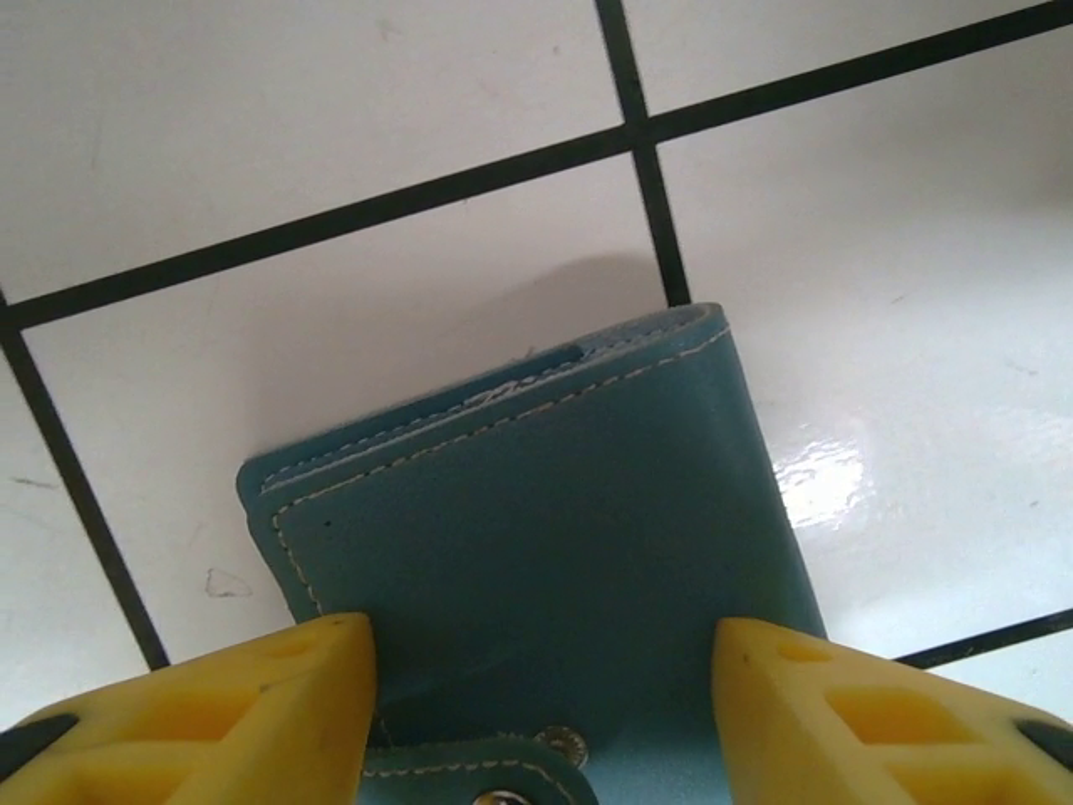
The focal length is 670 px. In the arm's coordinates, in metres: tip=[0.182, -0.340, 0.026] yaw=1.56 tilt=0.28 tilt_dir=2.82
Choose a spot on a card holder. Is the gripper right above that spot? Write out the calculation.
Card holder: pixel (537, 520)
Going straight down, the gripper lands at: (543, 648)
Error right in the image ≈ -0.001 m
Error up in the image ≈ 0.020 m
Image right, in the arm's axes = (cos(yaw), sin(yaw)) = (cos(1.56), sin(1.56)) = (0.011, 1.000)
Image up, in the arm's axes = (-sin(yaw), cos(yaw)) = (-1.000, 0.011)
Move = error right · image right + error up · image up = -0.001 · (0.011, 1.000) + 0.020 · (-1.000, 0.011) = (-0.020, -0.001) m
Target = tip + move = (0.182, -0.340) + (-0.020, -0.001) = (0.162, -0.341) m
Length of the move = √((-0.020)² + (-0.001)²) = 0.02002 m
Lined up (within 0.02 m)? 0.02002 ≥ 0.02, so no
